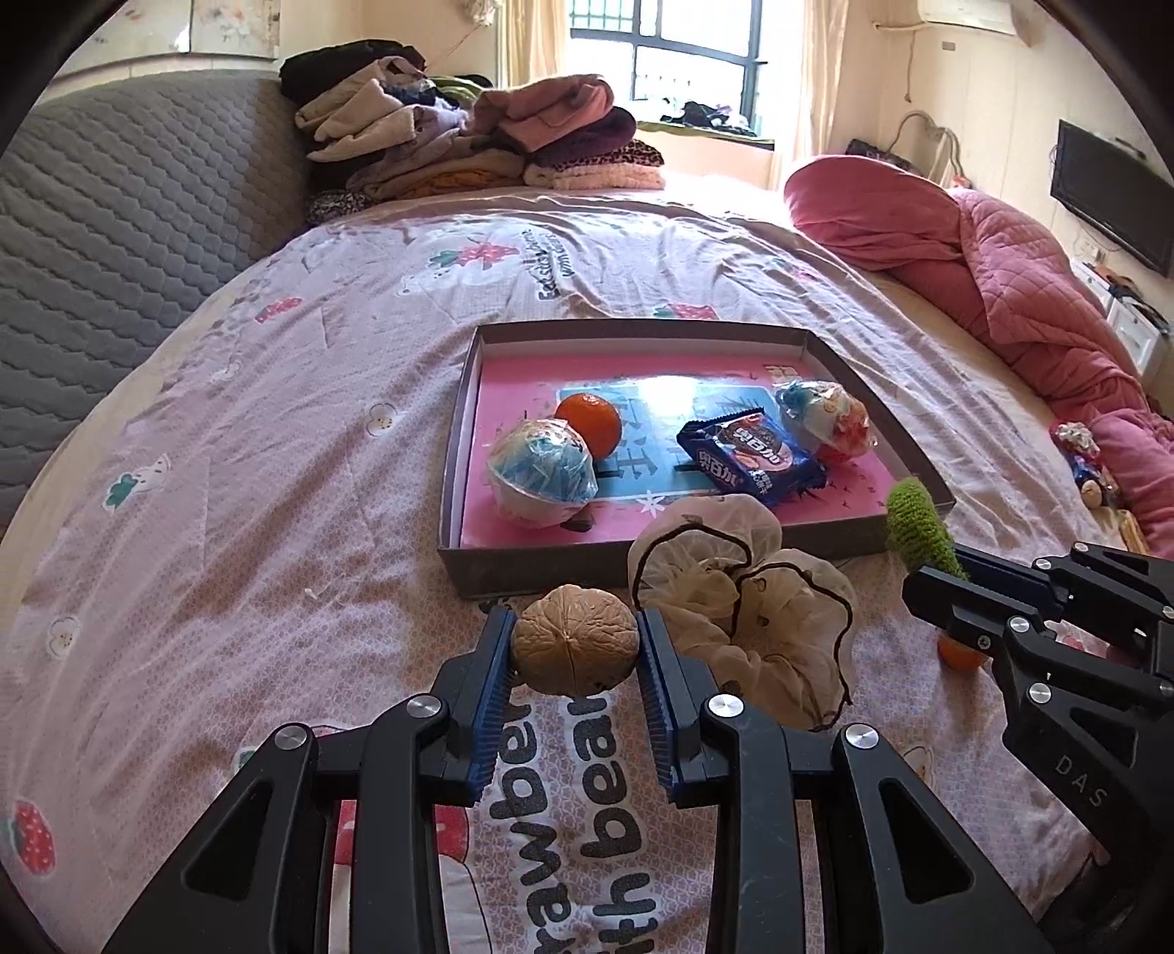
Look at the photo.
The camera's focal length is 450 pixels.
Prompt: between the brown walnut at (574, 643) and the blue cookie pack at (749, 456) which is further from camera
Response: The blue cookie pack

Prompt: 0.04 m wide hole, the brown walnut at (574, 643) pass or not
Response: Yes

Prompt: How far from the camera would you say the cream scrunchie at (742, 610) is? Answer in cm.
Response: 17.5 cm

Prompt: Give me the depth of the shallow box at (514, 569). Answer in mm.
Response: 199 mm

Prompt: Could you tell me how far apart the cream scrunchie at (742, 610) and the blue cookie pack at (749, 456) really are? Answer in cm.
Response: 10.3 cm

